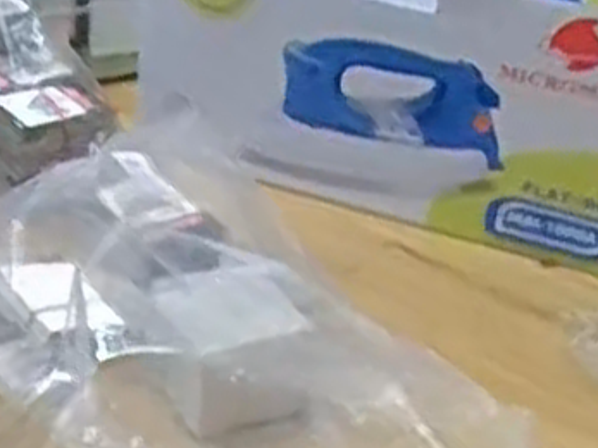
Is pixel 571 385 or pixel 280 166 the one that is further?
pixel 280 166

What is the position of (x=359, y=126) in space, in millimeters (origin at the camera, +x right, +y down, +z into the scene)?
(30, -49, 664)

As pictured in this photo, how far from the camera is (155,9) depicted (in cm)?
67.9

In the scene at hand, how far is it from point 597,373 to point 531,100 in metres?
0.133

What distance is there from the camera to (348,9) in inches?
24.98

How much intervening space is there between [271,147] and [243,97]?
0.029m

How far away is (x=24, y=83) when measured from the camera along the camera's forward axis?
650 mm

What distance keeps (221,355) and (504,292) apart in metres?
0.182

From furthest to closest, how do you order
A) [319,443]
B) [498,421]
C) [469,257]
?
[469,257], [319,443], [498,421]

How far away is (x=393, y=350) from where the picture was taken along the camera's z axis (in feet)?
1.570

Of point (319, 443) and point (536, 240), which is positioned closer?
point (319, 443)

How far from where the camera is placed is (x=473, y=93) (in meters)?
0.627

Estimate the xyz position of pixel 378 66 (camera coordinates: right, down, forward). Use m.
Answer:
(0.038, -0.077, 0.642)

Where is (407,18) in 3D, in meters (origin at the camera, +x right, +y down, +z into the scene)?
(0.051, -0.097, 0.624)

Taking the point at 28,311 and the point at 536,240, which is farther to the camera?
the point at 536,240

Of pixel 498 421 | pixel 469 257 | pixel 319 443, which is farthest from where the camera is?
pixel 469 257

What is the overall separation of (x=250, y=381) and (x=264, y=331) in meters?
0.022

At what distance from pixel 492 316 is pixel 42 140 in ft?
0.735

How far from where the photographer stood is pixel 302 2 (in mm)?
642

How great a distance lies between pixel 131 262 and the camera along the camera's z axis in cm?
53.7

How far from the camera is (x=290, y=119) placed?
670 millimetres

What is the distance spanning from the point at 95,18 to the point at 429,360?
37.4 centimetres

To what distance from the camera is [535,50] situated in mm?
608
